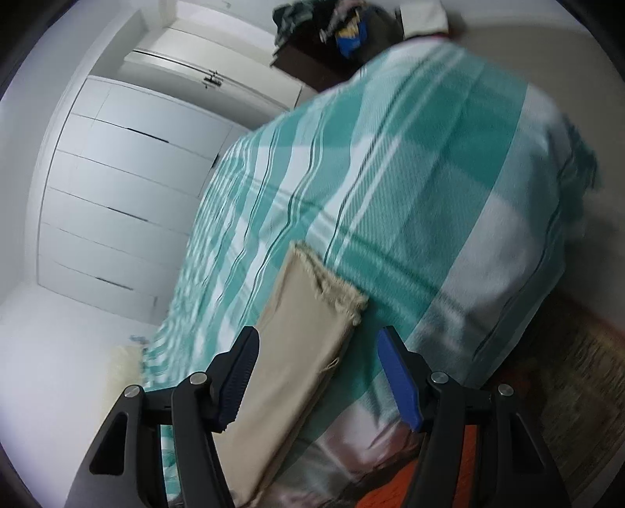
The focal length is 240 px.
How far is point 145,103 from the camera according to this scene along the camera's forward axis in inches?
54.55

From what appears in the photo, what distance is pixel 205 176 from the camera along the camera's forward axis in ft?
6.530

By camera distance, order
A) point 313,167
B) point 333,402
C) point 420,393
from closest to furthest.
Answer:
1. point 420,393
2. point 333,402
3. point 313,167

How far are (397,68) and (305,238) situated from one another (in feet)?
0.664

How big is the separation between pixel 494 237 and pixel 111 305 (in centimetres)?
299.9

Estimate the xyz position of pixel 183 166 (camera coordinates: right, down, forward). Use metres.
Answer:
(-1.237, -0.944, 1.853)

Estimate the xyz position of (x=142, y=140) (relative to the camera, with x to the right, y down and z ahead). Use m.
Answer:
(-1.589, -1.172, 1.540)

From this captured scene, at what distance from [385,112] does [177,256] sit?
246.8 cm

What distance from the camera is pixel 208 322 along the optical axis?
582 millimetres

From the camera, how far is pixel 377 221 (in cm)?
14.8

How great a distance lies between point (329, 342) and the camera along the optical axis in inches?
6.00

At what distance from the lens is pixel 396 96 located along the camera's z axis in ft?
0.475

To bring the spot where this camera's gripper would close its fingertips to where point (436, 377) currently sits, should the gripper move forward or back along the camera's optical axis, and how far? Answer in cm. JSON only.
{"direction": "back", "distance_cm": 5.9}

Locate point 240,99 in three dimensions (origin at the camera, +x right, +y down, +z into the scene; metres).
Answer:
(-0.739, -1.650, 1.855)

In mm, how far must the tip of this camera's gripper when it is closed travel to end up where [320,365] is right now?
31

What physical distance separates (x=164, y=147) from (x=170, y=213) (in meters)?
0.648

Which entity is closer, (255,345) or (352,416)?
(255,345)

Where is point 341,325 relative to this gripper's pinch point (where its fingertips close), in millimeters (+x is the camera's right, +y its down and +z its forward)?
(15, 0, 21)

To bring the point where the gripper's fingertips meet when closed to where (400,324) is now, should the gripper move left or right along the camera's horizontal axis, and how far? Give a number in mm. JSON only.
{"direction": "right", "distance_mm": 49}

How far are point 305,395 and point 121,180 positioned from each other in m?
2.480

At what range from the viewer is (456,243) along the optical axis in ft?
0.407

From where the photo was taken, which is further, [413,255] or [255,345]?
[413,255]

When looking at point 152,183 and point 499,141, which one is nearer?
point 499,141

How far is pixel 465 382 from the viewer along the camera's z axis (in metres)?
0.131

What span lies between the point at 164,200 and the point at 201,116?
0.869 metres

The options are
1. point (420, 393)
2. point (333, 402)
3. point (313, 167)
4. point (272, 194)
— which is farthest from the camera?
point (272, 194)

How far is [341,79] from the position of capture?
4.055 feet
